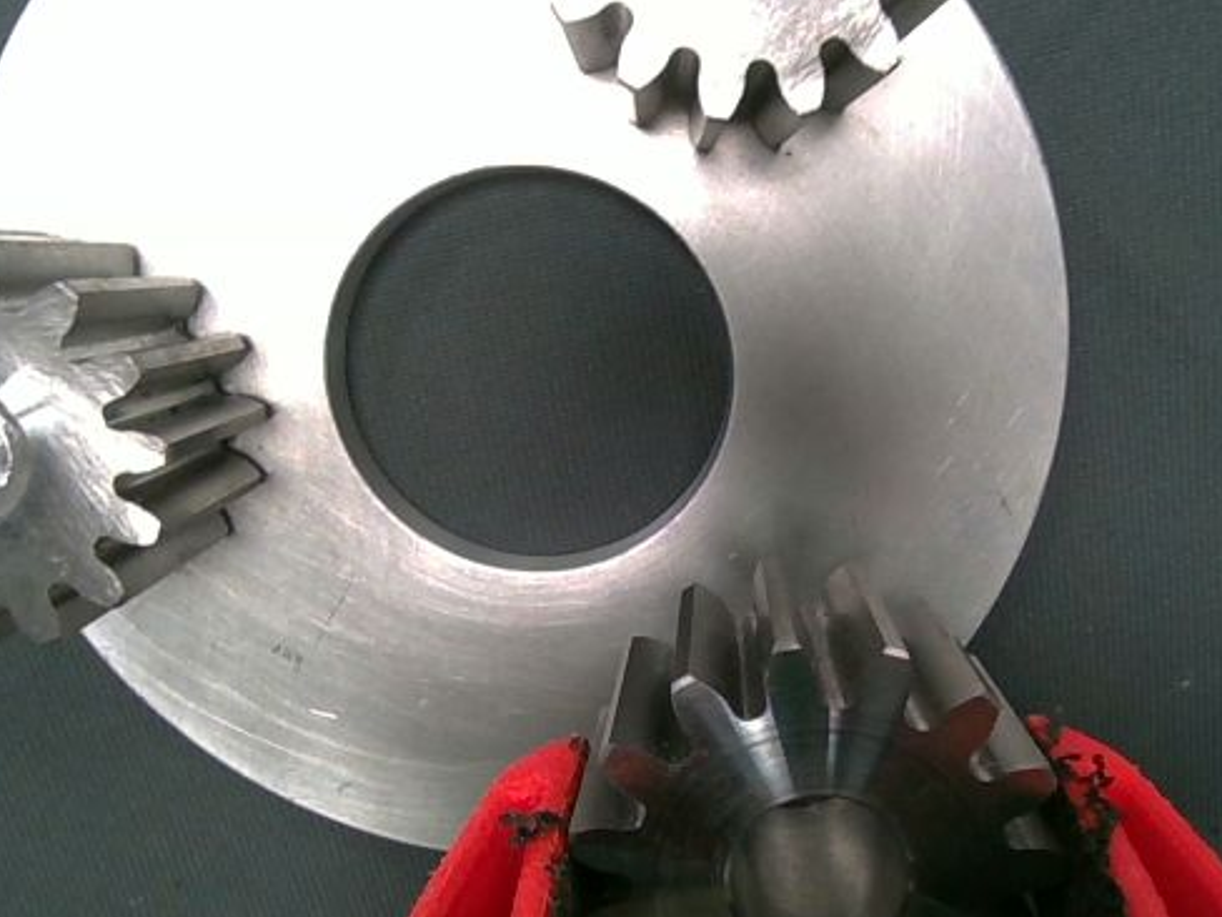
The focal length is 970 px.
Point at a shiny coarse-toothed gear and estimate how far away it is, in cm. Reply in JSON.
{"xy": [76, 467], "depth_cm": 9.5}
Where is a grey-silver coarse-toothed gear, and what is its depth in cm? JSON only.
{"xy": [772, 16], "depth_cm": 9.0}
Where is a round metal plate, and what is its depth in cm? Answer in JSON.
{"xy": [226, 91], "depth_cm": 11.2}
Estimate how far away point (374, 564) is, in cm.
12.7
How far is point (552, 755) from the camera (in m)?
0.089
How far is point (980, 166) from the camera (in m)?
0.122
